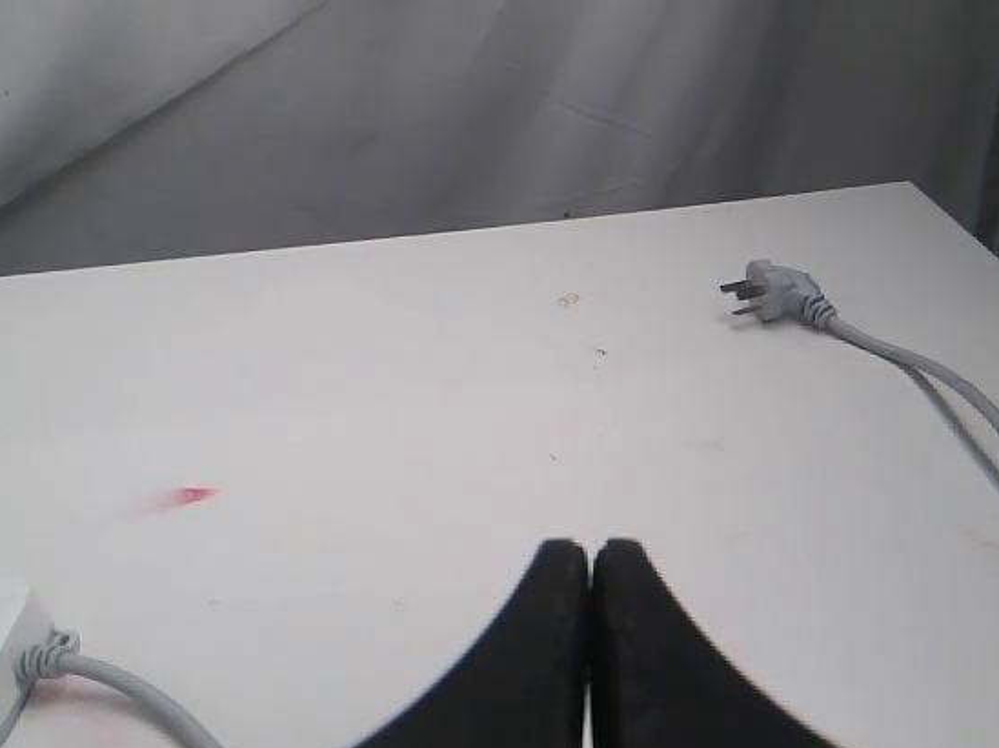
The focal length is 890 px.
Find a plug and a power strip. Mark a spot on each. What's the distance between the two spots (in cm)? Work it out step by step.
Plug: at (779, 292), depth ≈ 51.5 cm
Power strip: at (30, 617), depth ≈ 33.5 cm
Gap in the image plane ≈ 34.9 cm
Depth gap = 51.5 - 33.5 = 18.0 cm
Total distance = √(gap in the image plane² + depth gap²) = √(34.9² + 18.0²) = 39.3 cm
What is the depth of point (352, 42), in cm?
85.4
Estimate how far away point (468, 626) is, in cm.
34.7
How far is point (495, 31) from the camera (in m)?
0.87
